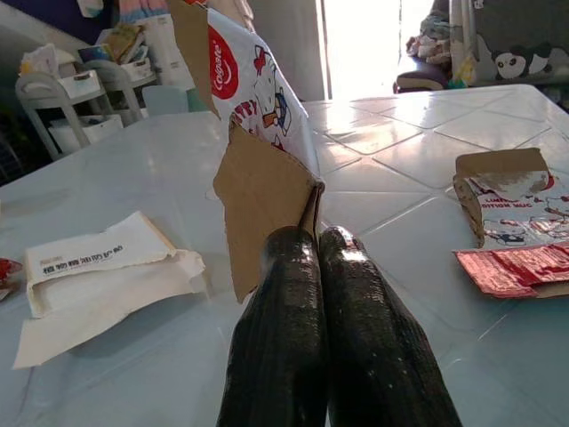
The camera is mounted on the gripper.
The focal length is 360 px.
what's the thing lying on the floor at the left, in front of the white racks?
It's a torn, flattened piece of white packaging with some dark print on it.
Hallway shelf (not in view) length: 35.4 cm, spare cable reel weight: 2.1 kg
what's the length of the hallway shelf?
35.4 cm
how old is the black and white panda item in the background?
Can't tell its age from the photo.
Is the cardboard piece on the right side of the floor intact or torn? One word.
Torn
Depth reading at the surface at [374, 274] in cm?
Roughly 7.3 centimeters from the viewpoint.
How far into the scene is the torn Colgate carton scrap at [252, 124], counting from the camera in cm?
Roughly 15.3 centimeters.
